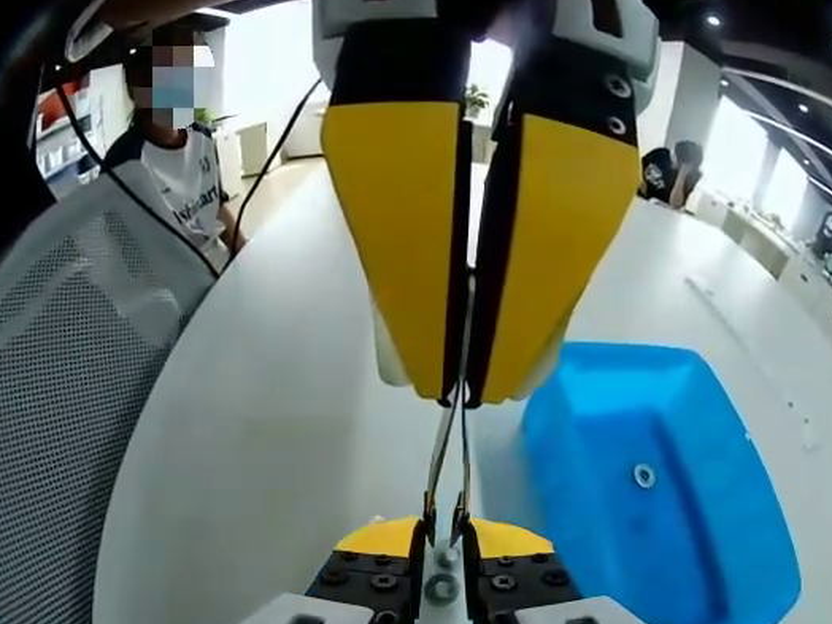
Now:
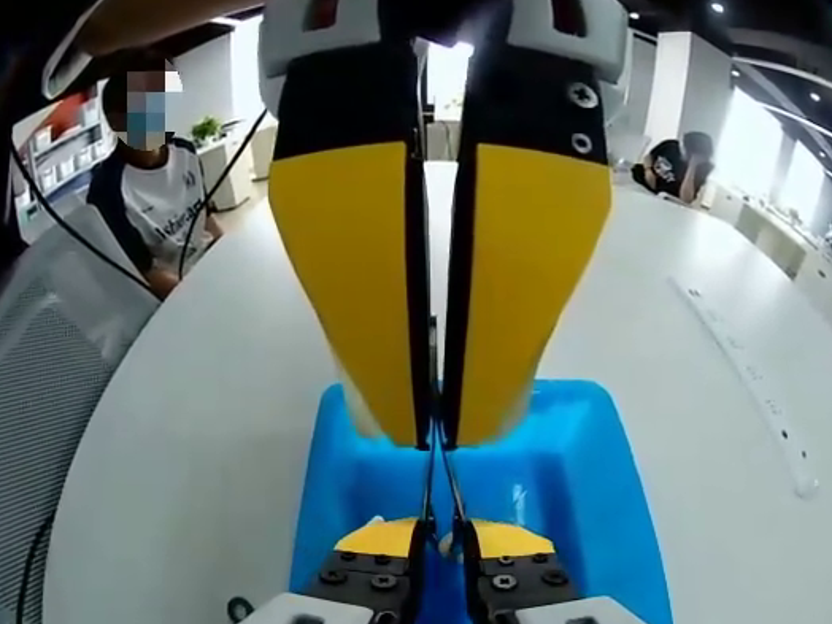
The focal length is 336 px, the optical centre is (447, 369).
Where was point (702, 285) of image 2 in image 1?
[714, 287]
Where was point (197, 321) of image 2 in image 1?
[278, 296]
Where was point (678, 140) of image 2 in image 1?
[669, 149]
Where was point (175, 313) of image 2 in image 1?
[242, 288]
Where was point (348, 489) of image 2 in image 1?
[539, 441]
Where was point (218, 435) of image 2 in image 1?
[357, 409]
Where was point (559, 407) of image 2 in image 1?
[673, 368]
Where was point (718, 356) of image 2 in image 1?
[736, 344]
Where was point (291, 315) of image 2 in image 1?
hidden
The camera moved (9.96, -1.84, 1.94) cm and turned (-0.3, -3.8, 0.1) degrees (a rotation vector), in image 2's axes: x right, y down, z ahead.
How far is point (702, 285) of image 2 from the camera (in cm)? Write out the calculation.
Same point in image 1: (714, 287)
Lens distortion: too large to triangulate
Depth ≈ 33.6 cm
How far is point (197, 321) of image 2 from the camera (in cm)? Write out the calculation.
Same point in image 1: (278, 296)
Lens distortion: too large to triangulate
Depth ≈ 23.6 cm
